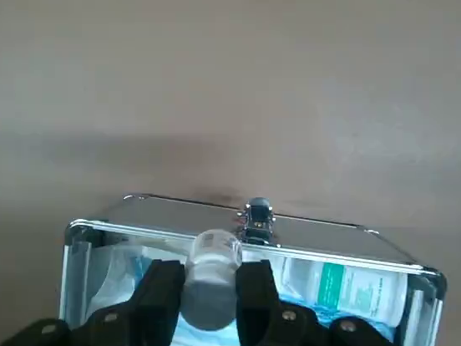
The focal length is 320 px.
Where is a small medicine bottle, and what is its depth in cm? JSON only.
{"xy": [212, 273], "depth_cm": 12.9}
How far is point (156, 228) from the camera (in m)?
0.219
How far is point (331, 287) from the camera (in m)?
0.227
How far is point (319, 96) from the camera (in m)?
0.315
